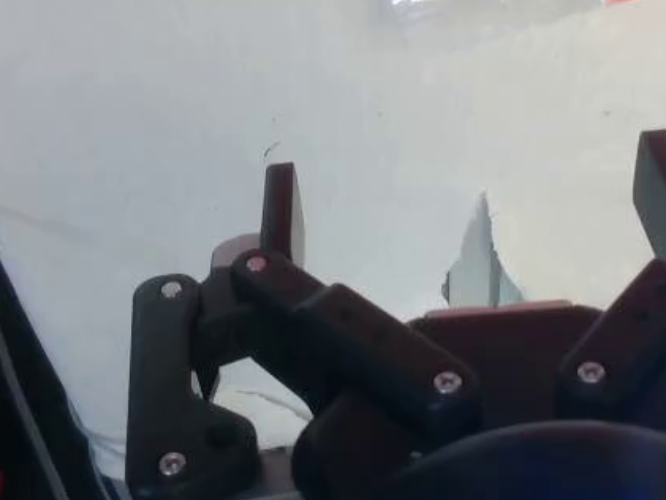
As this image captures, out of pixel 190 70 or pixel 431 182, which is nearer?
pixel 190 70

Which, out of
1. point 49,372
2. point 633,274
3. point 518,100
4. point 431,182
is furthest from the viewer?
point 49,372

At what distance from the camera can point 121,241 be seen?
2.398 ft

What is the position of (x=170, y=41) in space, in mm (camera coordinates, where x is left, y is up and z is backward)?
(101, 128, -607)

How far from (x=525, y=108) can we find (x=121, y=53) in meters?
0.261

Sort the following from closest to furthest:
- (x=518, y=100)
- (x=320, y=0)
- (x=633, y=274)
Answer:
(x=320, y=0) < (x=518, y=100) < (x=633, y=274)

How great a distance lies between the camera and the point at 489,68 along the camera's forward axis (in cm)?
61.5

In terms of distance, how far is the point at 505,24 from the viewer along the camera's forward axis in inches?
23.33

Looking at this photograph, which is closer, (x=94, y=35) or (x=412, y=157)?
(x=94, y=35)

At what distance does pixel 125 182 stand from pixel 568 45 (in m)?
0.315

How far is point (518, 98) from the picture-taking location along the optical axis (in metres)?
0.631

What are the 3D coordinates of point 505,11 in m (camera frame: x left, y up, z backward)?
(-0.103, 0.142, -0.586)

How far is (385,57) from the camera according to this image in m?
0.611

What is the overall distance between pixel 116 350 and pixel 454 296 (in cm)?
29.3

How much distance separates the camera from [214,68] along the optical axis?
0.620 metres

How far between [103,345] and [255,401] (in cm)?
14.2

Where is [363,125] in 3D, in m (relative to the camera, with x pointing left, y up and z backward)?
(-0.020, 0.083, -0.649)

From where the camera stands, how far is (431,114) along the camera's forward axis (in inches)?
25.21

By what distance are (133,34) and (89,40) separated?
0.028m

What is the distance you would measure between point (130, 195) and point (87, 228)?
50mm

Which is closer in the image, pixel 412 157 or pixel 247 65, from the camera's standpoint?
pixel 247 65

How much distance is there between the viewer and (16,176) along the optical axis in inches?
27.05

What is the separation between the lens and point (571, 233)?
71.3cm
